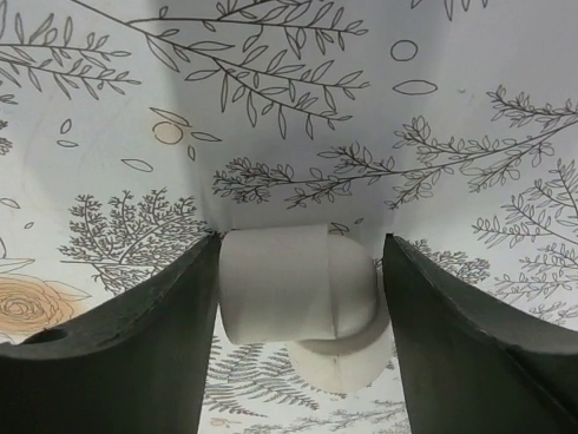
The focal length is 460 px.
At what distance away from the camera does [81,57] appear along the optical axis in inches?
4.03

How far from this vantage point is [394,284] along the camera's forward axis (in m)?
0.132

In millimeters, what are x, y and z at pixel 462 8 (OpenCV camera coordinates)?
(39, -47, 100)

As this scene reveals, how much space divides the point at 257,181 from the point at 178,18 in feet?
0.166

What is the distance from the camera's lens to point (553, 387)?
5.0 centimetres

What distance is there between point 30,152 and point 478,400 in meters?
0.117

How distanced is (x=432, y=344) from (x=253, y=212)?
69 mm

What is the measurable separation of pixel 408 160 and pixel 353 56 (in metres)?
0.039

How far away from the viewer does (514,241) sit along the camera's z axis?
165 millimetres

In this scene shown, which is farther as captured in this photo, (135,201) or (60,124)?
(135,201)

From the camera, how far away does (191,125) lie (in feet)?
0.387

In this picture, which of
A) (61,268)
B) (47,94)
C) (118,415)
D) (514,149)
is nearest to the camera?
(118,415)

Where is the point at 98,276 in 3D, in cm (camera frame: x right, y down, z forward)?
(-6.5, 2.0, 16.1)

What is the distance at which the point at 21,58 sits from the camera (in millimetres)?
101

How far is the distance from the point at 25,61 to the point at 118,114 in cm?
2.2

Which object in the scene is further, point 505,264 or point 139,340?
point 505,264

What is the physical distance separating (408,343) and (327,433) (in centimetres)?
21.1

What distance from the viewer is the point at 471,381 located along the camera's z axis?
0.241 feet

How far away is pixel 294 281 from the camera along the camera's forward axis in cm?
13.1

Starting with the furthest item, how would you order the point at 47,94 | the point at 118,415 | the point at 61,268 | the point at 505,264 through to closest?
the point at 505,264, the point at 61,268, the point at 47,94, the point at 118,415

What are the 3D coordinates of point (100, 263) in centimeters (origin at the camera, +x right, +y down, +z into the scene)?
(-6.2, 1.5, 15.6)

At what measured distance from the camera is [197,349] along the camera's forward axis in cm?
11.8

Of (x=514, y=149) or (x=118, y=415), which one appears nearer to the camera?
(x=118, y=415)
